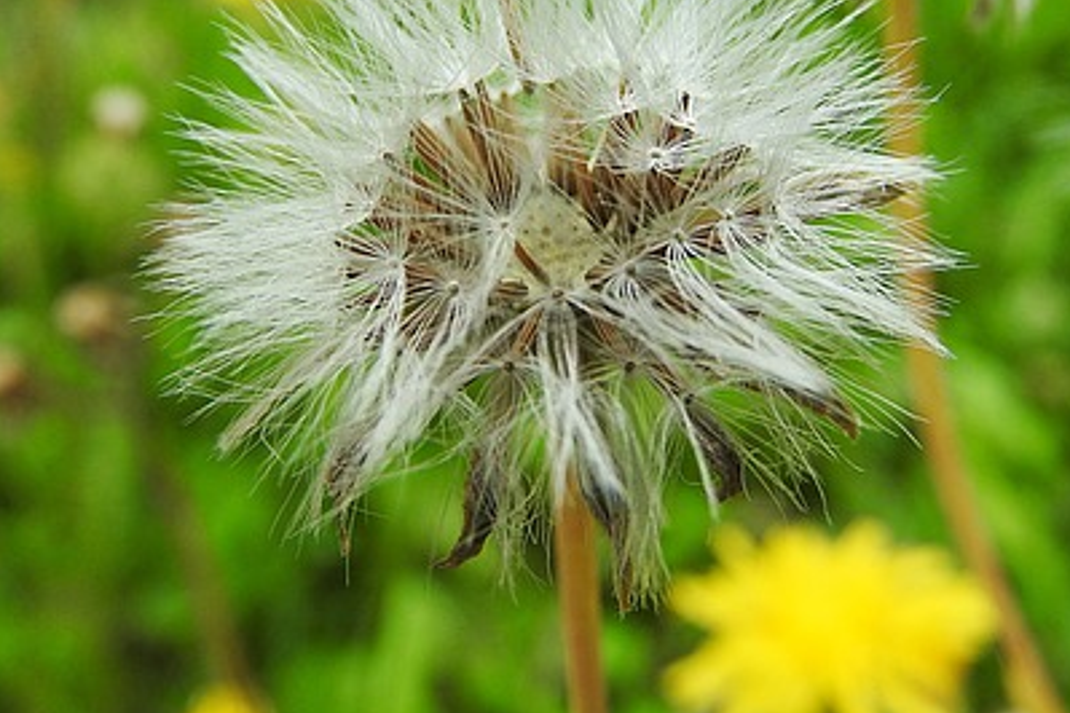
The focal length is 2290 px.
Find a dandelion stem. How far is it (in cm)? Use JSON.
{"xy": [942, 414], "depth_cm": 11.9}
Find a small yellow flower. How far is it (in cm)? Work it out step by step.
Location: (829, 641)
Opposite edges: (671, 666), (988, 641)
Size in pixels = sqrt((988 - 671)^2 + (666 - 641)^2) = 318 px
Actual size ≈ 2.1 cm
Distance = focal length * actual size / size in pixels = 2290 * 2.1 / 318 = 15.1 cm
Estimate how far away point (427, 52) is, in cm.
9.9
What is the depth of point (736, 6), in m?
0.100
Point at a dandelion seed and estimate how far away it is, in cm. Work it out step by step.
Location: (551, 221)
Opposite edges: (159, 269), (926, 172)
Size in pixels = sqrt((926 - 159)^2 + (269 - 172)^2) = 773 px
Actual size ≈ 3.2 cm
Distance = focal length * actual size / size in pixels = 2290 * 3.2 / 773 = 9.5 cm
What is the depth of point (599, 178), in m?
0.095
